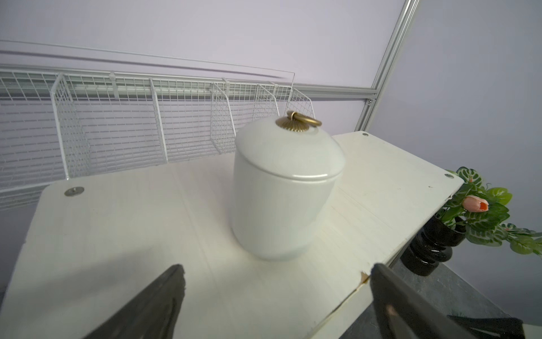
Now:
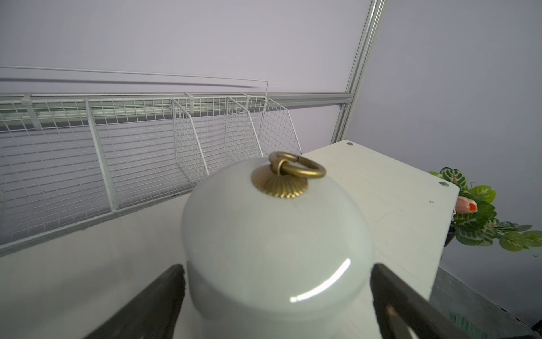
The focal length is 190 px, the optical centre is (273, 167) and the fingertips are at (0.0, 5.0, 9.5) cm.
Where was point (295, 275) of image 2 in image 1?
[296, 165]
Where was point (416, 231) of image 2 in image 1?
[407, 204]
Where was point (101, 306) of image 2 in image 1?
[173, 206]
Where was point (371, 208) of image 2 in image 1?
[371, 183]
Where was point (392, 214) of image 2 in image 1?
[389, 189]
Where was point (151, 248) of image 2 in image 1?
[201, 182]
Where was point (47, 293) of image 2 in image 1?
[142, 194]
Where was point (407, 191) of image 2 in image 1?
[409, 176]
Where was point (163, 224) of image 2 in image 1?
[208, 169]
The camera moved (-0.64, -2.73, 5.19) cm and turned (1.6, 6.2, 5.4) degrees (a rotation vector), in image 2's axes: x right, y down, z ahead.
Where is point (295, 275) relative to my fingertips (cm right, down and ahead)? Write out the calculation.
Match in image 1: (296, 165)
Lens distortion: small, but non-square pixels can throw off triangulation
Depth by eye: about 5.3 cm
Right of the camera: about 0.6 cm
Down from the camera: about 2.8 cm
Offset = (right, down, depth) - fingertips = (0.6, 2.8, 5.3) - (0.0, 5.0, 9.5) = (0.6, -2.2, -4.2) cm
Between the fingers? no
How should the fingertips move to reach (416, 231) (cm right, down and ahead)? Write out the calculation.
Match in image 1: (407, 204)
Lens distortion: small
Without the rotation = (407, 204) rotated by (-1.6, -6.2, -5.4) degrees = (382, 196)
Parallax in y = 196 - 231 = -35 px
Pixels from centre = 196 - 167 = 29 px
Depth = (focal length * move down - pixels from centre * move ahead) / parallax = (190 * (-2.73) - 29 * 5.19) / (-35) = (-518.7 - 150.51) / (-35) = -669.21 / (-35) = 19.1 cm
Right of the camera: about 14.4 cm
Down from the camera: about 6.0 cm
Offset = (right, down, depth) - fingertips = (14.4, 6.0, 19.1) - (0.0, 5.0, 9.5) = (14.4, 1.0, 9.6) cm
Between the fingers? no
